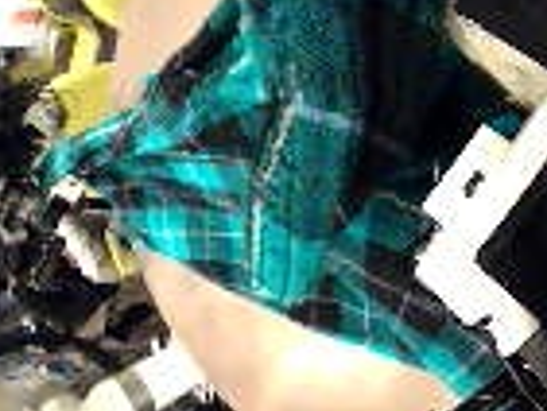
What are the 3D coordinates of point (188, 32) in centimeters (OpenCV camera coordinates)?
(-10.2, -19.8, 31.4)

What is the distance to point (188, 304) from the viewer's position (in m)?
0.39

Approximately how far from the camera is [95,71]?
0.80 meters

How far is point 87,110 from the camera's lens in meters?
0.87

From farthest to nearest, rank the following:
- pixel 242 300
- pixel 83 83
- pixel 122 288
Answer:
pixel 122 288, pixel 83 83, pixel 242 300

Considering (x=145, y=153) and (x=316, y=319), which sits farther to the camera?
(x=145, y=153)

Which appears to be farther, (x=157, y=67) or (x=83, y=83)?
(x=83, y=83)

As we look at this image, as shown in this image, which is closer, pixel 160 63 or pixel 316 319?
pixel 316 319

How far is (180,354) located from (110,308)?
1.10m

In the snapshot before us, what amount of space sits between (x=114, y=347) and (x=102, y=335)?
88mm

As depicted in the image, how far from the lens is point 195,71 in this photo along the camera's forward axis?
0.30m

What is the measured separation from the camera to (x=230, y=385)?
366 millimetres

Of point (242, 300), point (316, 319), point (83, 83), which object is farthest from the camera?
point (83, 83)

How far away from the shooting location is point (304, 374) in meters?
0.27

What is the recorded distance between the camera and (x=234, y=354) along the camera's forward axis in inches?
13.44

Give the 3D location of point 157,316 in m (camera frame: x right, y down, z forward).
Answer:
(-0.720, 0.638, 1.652)

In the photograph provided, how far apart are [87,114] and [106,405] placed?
853mm

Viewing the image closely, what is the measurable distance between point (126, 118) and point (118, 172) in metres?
0.07

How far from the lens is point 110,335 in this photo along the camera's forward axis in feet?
4.49

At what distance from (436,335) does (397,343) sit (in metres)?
0.03

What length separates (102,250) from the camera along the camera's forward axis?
1.45 meters

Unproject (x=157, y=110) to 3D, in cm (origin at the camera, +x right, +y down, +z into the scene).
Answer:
(-13.8, -11.3, 33.7)

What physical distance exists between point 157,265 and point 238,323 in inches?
7.17
